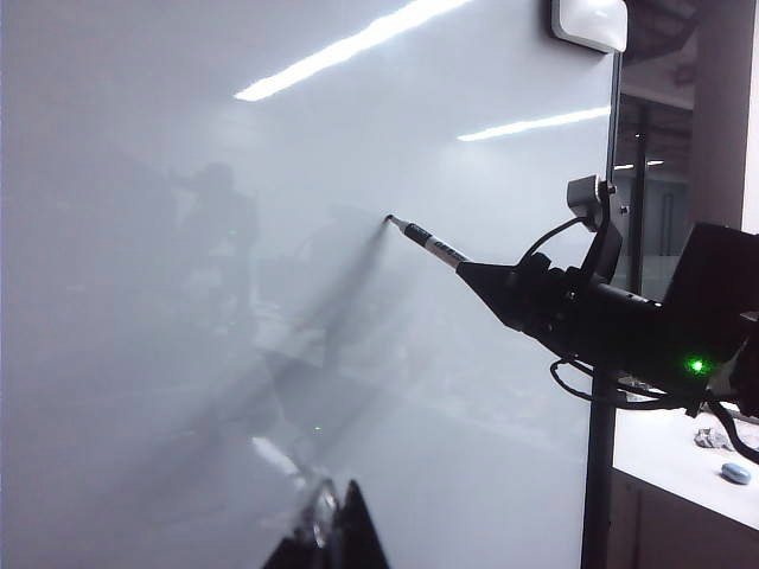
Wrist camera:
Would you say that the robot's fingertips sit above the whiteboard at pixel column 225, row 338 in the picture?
no
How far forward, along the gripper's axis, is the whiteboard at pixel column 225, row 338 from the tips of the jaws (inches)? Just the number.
12
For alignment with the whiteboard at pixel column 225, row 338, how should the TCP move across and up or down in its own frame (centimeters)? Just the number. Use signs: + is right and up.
-13, -18
